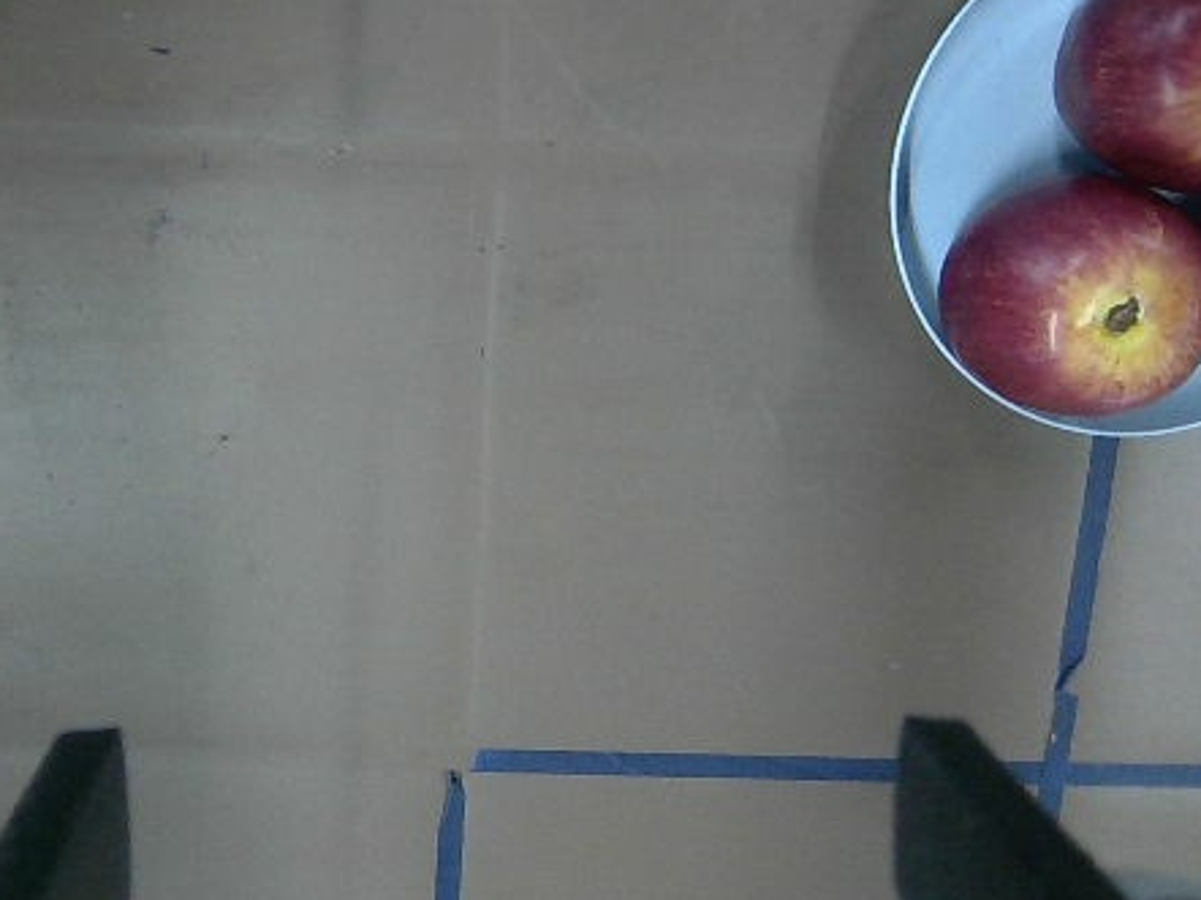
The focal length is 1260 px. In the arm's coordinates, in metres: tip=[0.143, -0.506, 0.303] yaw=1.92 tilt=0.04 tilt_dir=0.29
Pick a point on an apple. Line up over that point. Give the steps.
Apple: pixel (1077, 292)
Going straight down, the gripper lands at: (449, 345)
Error right in the picture ≈ 0.194 m
Error up in the picture ≈ 0.026 m
Picture right, in the arm's axes = (cos(yaw), sin(yaw)) = (cos(1.92), sin(1.92)) = (-0.342, 0.940)
Picture up, in the arm's axes = (-sin(yaw), cos(yaw)) = (-0.940, -0.342)
Move = error right * picture right + error up * picture up = 0.194 * (-0.342, 0.940) + 0.026 * (-0.940, -0.342) = (-0.091, 0.173) m
Goal = tip + move = (0.143, -0.506) + (-0.091, 0.173) = (0.052, -0.333) m
Distance to move = sqrt((-0.091)^2 + 0.173^2) = 0.195 m
Lined up to begin with (within 0.02 m)? 0.195 >= 0.02, so no
